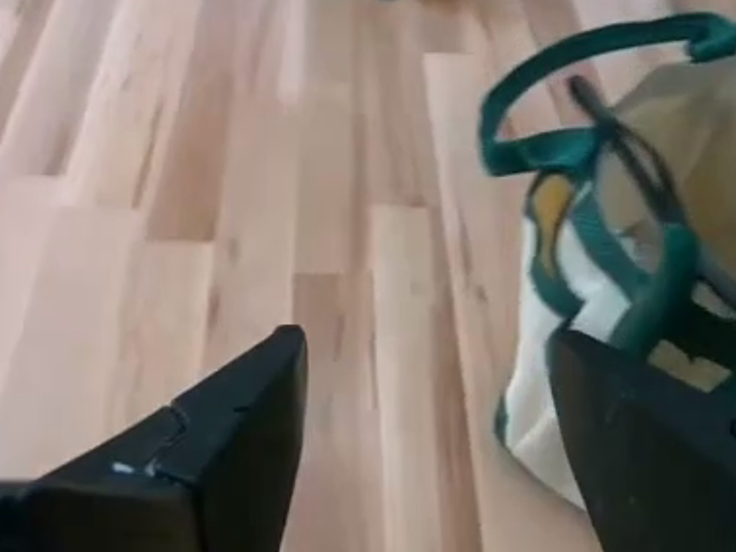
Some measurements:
which farther the point at x=92, y=259 or the point at x=183, y=100: the point at x=183, y=100
straight-line distance the point at x=166, y=146 to the point at x=274, y=14: 14.9cm
the point at x=166, y=146 depth estimate: 38.8cm
the point at x=92, y=259 to the point at x=183, y=100 straight line: 13.0cm
the point at x=651, y=181 distance from the point at x=492, y=514: 17.3cm
more remote of the point at x=651, y=181 and the point at x=573, y=360: the point at x=651, y=181
